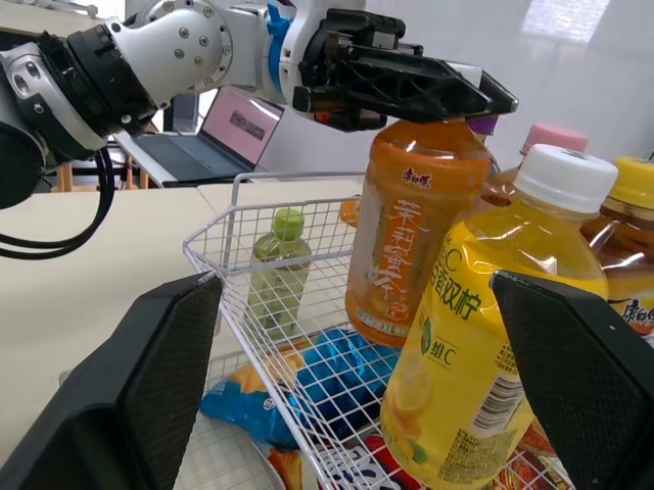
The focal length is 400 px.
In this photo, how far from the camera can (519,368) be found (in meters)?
0.093

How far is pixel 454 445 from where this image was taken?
0.175 m

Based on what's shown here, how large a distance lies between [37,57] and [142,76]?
5.8 centimetres

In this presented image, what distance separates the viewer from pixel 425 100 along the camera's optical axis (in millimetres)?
180

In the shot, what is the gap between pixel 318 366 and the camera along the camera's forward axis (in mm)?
301

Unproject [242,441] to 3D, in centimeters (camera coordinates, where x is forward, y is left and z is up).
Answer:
(33.5, 7.3, -16.3)

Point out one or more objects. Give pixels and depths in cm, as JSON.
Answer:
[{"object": "open laptop", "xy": [243, 125], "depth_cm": 112.7}]

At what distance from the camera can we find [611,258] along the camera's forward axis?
17.0cm

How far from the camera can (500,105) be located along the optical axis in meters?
0.194

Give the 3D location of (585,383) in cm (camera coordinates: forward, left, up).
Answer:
(6.8, -4.4, -2.3)

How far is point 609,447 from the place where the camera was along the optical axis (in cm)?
6.2

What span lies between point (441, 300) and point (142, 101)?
0.724ft

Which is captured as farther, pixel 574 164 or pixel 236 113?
pixel 236 113

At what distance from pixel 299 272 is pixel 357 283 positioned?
140 mm

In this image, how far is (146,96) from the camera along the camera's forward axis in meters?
0.251

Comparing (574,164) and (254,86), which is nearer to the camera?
(574,164)
